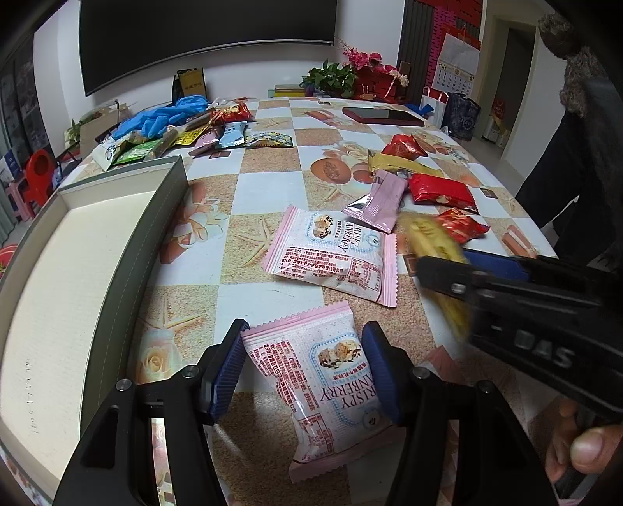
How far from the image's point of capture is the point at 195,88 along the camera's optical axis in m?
0.961

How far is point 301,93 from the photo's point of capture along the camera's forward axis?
38.17 inches

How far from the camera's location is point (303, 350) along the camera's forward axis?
0.338 feet

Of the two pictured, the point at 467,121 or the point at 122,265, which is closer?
the point at 122,265

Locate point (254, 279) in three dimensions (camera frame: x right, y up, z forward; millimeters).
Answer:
(-29, -8, 132)

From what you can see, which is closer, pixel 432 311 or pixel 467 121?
pixel 432 311

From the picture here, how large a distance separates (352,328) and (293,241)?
0.196 ft

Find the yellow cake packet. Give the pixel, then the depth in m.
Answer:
(436, 249), 0.126 m

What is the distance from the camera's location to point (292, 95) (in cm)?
96.9

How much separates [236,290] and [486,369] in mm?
152

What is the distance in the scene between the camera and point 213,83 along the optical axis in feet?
3.437

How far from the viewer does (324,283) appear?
12.8 cm

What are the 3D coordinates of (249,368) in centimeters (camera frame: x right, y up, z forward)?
(-2.6, -4.8, 10.1)

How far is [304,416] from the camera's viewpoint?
0.275ft

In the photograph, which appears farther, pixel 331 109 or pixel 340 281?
pixel 331 109

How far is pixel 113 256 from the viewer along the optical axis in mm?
134

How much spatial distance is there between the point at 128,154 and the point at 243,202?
23.5 centimetres

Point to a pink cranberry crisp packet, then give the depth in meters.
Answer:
[312, 373], 0.096 meters

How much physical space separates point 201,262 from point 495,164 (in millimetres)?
2514
